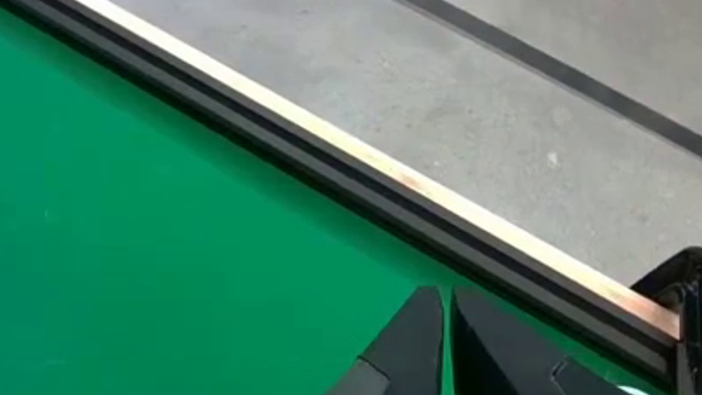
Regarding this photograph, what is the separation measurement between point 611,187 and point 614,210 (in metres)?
0.067

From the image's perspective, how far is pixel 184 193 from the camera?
0.308 meters

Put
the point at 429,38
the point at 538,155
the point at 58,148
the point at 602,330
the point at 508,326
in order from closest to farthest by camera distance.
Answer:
1. the point at 508,326
2. the point at 602,330
3. the point at 58,148
4. the point at 538,155
5. the point at 429,38

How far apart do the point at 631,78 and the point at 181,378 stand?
1.721 metres

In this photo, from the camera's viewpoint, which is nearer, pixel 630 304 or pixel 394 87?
pixel 630 304

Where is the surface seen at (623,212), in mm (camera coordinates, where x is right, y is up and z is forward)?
(683, -36, 1362)

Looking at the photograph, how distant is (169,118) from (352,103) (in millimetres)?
1169

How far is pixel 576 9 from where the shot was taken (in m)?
1.780

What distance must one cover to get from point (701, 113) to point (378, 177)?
5.474 feet

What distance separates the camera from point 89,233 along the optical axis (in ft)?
0.963

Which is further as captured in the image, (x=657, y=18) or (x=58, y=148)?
(x=657, y=18)

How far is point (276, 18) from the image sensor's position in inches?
63.76

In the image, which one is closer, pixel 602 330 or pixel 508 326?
pixel 508 326

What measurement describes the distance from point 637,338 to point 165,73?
0.293m

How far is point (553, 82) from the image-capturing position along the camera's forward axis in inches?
62.25

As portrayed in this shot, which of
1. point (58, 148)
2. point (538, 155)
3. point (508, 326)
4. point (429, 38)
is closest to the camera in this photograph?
point (508, 326)

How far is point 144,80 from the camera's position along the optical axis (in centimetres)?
33.9

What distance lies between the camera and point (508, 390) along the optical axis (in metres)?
0.068

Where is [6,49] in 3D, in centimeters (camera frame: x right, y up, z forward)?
(-20.2, 8.7, 35.3)

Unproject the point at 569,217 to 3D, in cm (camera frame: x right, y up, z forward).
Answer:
(53.6, -4.8, 134.5)

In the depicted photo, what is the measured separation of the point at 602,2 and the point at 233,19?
1.177 metres

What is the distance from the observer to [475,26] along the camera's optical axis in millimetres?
1686

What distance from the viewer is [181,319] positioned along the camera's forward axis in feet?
0.893
